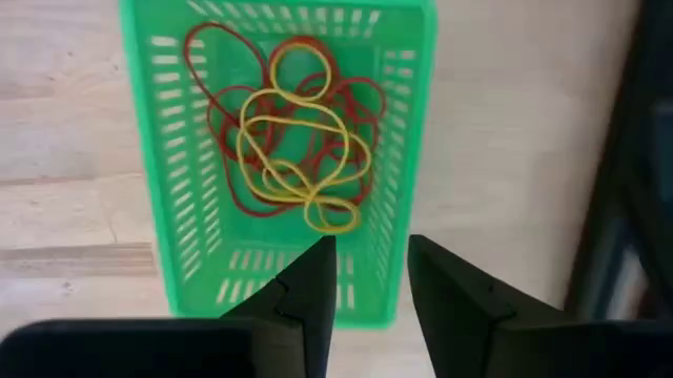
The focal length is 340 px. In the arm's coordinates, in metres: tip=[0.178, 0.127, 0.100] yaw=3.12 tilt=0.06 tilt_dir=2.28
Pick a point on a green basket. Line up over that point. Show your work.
Green basket: at (225, 250)
Spot straight below the gripper: (353, 158)
Offset right in the picture ≈ -0.079 m
Offset up in the picture ≈ -0.056 m
Picture right, in the arm's axes = (cos(yaw), sin(yaw)) = (cos(3.12), sin(3.12)) = (-1.000, 0.022)
Picture up, in the arm's axes = (-sin(yaw), cos(yaw)) = (-0.022, -1.000)
Move = offset right × picture right + offset up × picture up = -0.079 × (-1.000, 0.022) + (-0.056) × (-0.022, -1.000) = (0.080, 0.054) m
Goal = tip + move = (0.178, 0.127) + (0.080, 0.054) = (0.258, 0.181) m
Distance to move = √(0.080² + 0.054²) = 0.097 m
Lined up already (within 0.02 m)? 0.097 ≥ 0.02, so no
